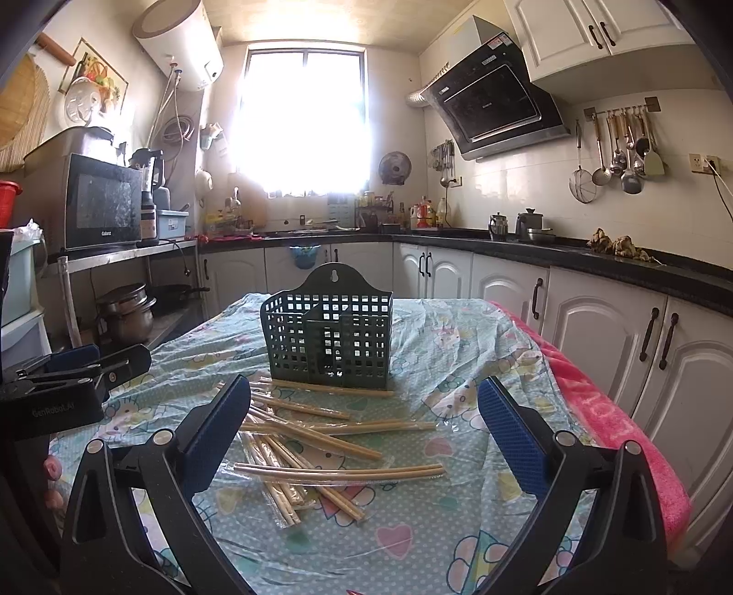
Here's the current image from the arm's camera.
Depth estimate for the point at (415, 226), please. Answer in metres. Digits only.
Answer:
2.09
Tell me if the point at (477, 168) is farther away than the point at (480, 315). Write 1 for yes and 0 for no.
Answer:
1
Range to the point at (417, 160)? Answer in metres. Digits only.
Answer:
2.27
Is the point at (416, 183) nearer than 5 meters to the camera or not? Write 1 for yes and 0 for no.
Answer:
1
